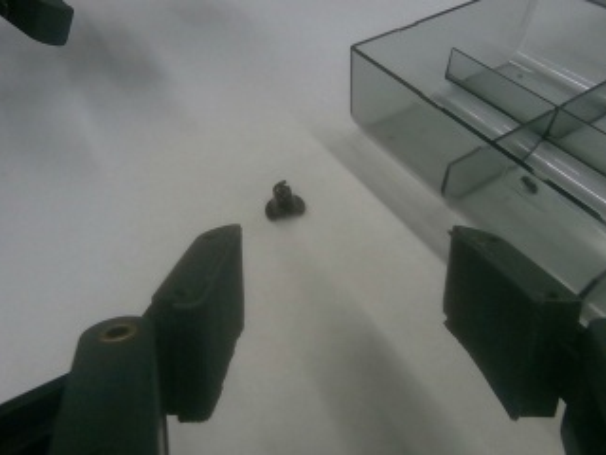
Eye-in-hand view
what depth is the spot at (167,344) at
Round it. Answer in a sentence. Along the camera's viewing axis, the spot at (167,344) is 6 centimetres out.
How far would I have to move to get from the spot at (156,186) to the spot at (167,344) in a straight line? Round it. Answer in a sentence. Going straight from the spot at (156,186) to the spot at (167,344) covers 14 centimetres.
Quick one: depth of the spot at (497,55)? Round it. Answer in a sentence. The spot at (497,55) sits 22 centimetres from the camera.
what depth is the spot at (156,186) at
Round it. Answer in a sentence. The spot at (156,186) is at a depth of 19 centimetres.
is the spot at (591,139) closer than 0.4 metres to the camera Yes.
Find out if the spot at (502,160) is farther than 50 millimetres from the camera Yes.
